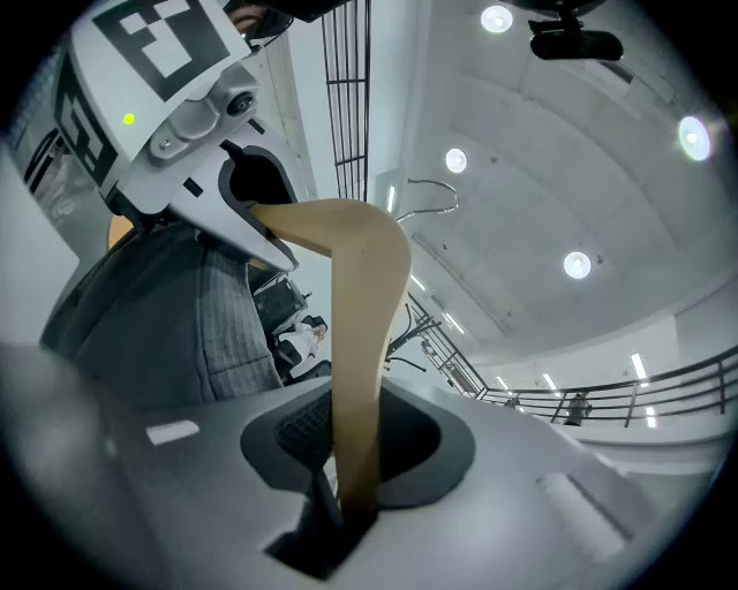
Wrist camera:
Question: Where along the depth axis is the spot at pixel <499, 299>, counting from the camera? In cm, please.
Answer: Around 503.6 centimeters.

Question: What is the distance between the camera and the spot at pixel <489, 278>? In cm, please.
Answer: Around 499.5 centimeters.

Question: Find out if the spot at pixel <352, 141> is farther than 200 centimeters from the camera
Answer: Yes.

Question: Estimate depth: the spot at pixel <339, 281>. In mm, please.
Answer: Around 102 millimeters.

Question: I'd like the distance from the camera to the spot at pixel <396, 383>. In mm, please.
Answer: Around 92 millimeters.

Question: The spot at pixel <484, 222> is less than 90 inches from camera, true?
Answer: No.

